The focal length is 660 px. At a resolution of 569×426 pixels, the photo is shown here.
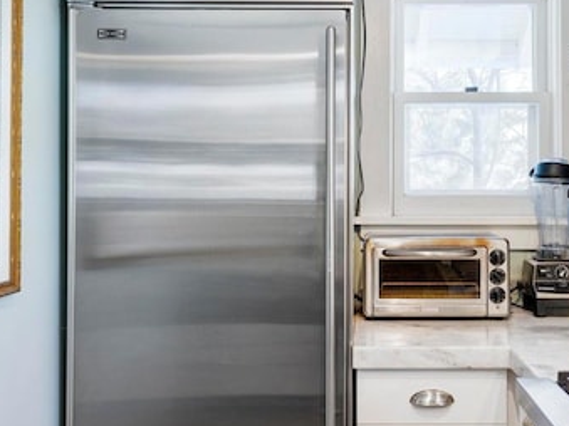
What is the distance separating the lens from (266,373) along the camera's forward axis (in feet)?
6.13

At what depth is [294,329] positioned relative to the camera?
186 cm

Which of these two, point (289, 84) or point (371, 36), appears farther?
point (371, 36)

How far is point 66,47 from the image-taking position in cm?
194

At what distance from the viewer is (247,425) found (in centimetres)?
187

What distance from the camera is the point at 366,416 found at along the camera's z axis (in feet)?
6.02

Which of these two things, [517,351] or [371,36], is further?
[371,36]

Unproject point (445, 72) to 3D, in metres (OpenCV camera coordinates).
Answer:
(0.63, -0.54, 2.53)

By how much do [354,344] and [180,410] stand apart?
52cm

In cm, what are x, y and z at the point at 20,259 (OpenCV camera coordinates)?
(-62, 11, 164)

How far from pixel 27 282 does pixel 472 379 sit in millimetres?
1193

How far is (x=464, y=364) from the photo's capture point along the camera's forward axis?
5.83ft

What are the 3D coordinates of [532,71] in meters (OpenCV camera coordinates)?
(0.97, -0.55, 2.50)

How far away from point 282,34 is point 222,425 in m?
1.11

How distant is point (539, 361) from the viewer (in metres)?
1.60

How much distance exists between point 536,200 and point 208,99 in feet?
4.21

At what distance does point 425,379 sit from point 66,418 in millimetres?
1009

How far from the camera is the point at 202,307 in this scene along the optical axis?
6.17 ft

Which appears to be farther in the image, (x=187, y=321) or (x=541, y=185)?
(x=541, y=185)

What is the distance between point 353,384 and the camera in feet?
6.11

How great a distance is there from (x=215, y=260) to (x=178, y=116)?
1.36ft
